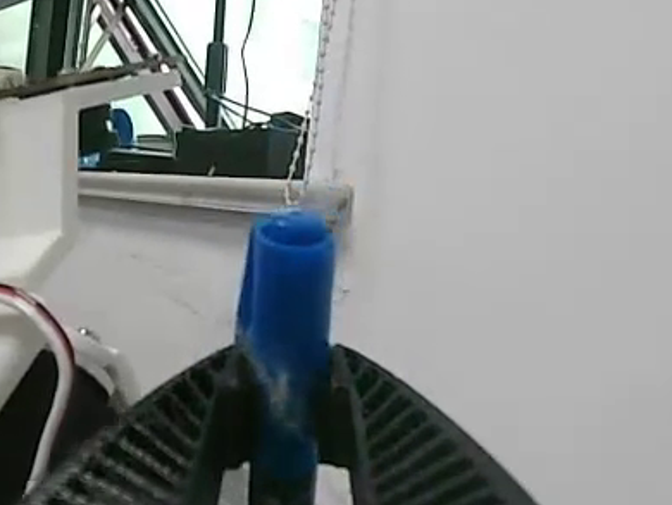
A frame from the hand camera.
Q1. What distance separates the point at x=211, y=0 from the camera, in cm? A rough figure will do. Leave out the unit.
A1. 105

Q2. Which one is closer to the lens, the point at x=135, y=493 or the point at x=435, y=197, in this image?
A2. point at x=135, y=493

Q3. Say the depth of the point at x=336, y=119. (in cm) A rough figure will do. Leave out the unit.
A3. 66

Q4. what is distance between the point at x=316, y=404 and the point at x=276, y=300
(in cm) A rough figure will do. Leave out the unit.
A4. 2

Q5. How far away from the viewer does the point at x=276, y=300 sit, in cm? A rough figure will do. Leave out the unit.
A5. 12

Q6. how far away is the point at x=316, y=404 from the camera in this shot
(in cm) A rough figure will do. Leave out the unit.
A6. 12

